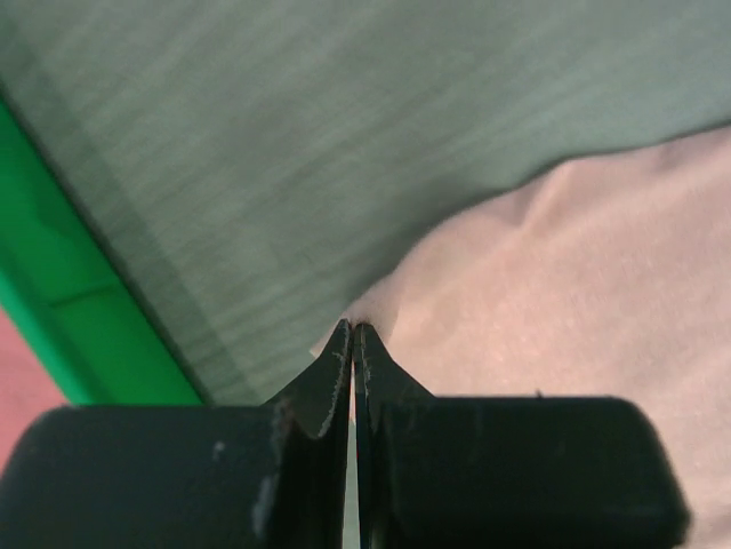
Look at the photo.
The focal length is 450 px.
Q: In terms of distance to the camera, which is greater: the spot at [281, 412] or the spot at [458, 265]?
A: The spot at [458, 265] is the more distant one.
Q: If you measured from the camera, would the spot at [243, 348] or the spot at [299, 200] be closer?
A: The spot at [299, 200] is closer.
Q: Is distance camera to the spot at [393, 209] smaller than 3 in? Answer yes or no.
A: no
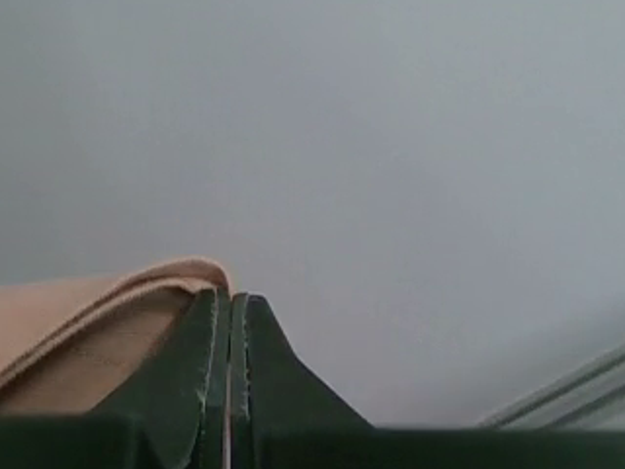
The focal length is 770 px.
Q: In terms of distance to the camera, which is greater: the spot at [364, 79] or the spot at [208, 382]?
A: The spot at [364, 79] is the more distant one.
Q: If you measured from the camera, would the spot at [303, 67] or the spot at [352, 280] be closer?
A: The spot at [303, 67] is closer.
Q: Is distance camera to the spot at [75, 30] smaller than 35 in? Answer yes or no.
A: yes
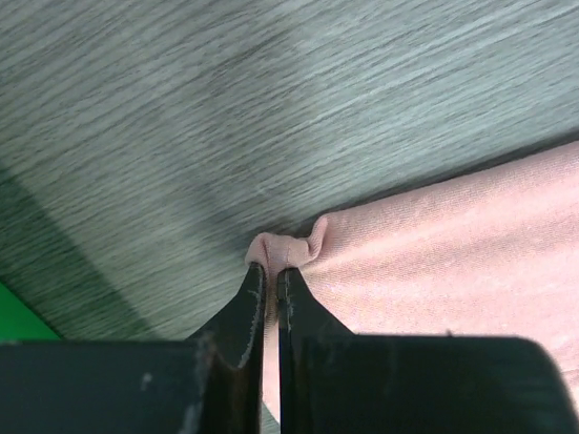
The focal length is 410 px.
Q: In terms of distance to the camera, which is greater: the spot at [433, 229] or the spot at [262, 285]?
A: The spot at [433, 229] is the more distant one.
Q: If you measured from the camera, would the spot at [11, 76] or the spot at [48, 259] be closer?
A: The spot at [11, 76] is closer.
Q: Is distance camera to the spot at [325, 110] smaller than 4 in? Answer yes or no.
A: no
